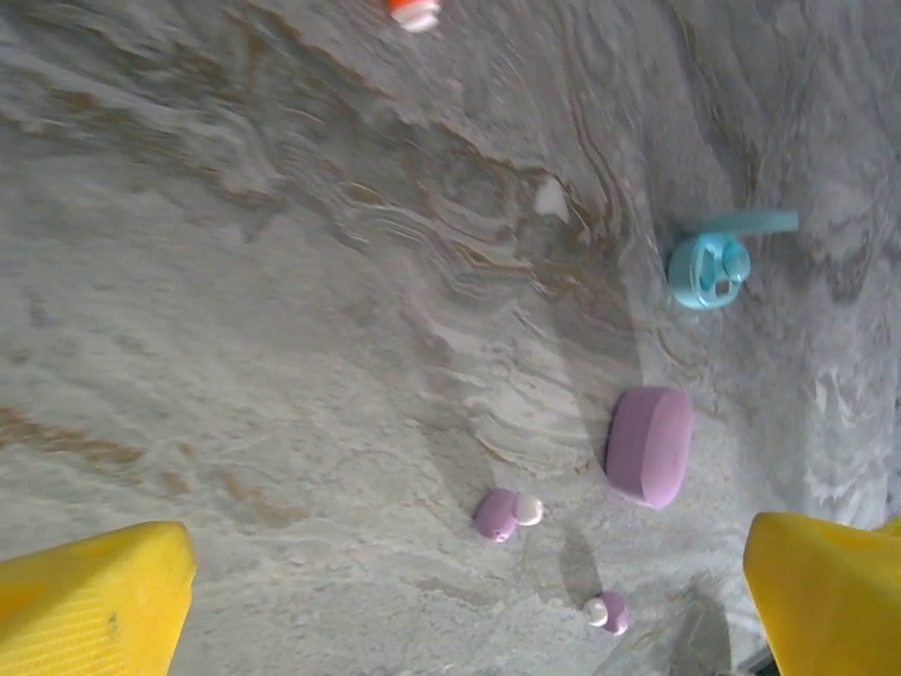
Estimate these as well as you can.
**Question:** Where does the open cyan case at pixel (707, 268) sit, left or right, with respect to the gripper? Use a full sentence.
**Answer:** Measured against the claw, the open cyan case at pixel (707, 268) lies right.

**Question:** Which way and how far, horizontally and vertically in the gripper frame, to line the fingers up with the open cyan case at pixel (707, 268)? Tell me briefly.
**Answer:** It's 5.2 inches to the right and 0.9 inches down.

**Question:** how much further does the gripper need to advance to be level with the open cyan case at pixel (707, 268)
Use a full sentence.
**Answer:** Counting only the direction the gripper points, the open cyan case at pixel (707, 268) is ahead of the jaw tips by 8.7 inches.

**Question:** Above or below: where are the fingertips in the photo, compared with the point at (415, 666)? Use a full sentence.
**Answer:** In the photo, the fingertips are above the point at (415, 666).

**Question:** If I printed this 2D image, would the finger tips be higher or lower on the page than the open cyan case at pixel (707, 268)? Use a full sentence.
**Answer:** The finger tips are lower in the 2D image.

